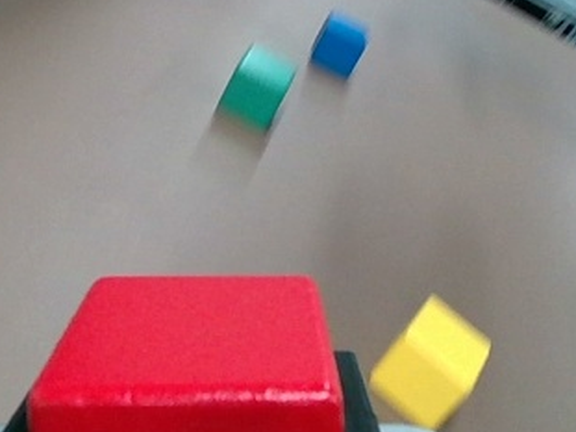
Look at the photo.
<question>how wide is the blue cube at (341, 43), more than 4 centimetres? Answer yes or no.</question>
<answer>Yes</answer>
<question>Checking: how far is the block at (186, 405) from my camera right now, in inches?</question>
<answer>Approximately 4.2 inches.</answer>
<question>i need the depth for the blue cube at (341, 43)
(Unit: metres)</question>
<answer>About 0.817 metres from the camera.</answer>
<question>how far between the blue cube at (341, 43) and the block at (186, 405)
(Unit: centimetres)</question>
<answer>Roughly 73.1 centimetres in a straight line.</answer>
